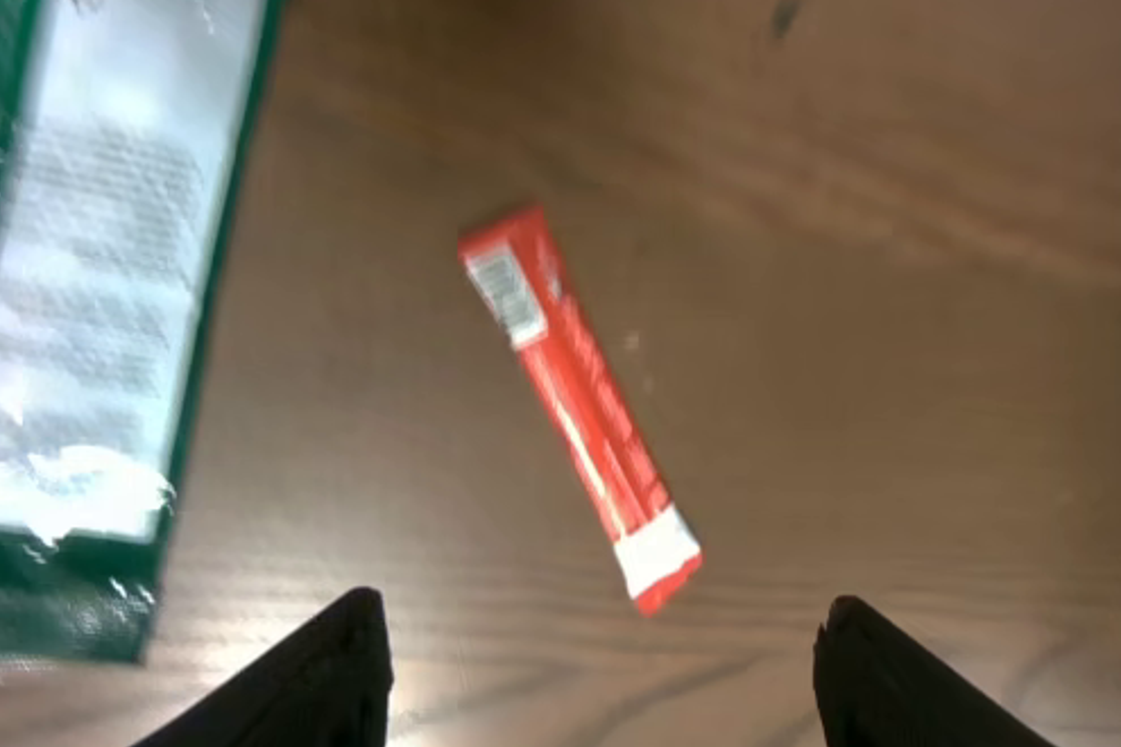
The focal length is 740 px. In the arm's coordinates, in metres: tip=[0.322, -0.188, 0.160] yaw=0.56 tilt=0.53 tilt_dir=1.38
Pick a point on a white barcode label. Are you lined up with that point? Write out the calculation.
White barcode label: pixel (494, 270)
Going straight down, the gripper lands at: (419, 434)
Offset right in the picture ≈ 0.024 m
Offset up in the picture ≈ 0.058 m
Picture right, in the arm's axes = (cos(yaw), sin(yaw)) = (cos(0.56), sin(0.56)) = (0.847, 0.531)
Picture up, in the arm's axes = (-sin(yaw), cos(yaw)) = (-0.531, 0.847)
Move = offset right × picture right + offset up × picture up = 0.024 × (0.847, 0.531) + 0.058 × (-0.531, 0.847) = (-0.010, 0.062) m
Goal = tip + move = (0.322, -0.188) + (-0.010, 0.062) = (0.312, -0.126) m
Length of the move = √((-0.010)² + 0.062²) = 0.063 m
Lined up (within 0.02 m)? 0.063 ≥ 0.02, so no
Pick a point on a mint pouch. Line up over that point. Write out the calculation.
Mint pouch: pixel (112, 55)
Going straight down, the gripper lands at: (419, 434)
Offset right in the picture ≈ -0.086 m
Offset up in the picture ≈ 0.113 m
Picture right, in the arm's axes = (cos(yaw), sin(yaw)) = (cos(0.56), sin(0.56)) = (0.847, 0.531)
Picture up, in the arm's axes = (-sin(yaw), cos(yaw)) = (-0.531, 0.847)
Move = offset right × picture right + offset up × picture up = -0.086 × (0.847, 0.531) + 0.113 × (-0.531, 0.847) = (-0.133, 0.050) m
Goal = tip + move = (0.322, -0.188) + (-0.133, 0.050) = (0.189, -0.138) m
Length of the move = √((-0.133)² + 0.050²) = 0.142 m
Lined up before the move (within 0.02 m)? 0.142 ≥ 0.02, so no
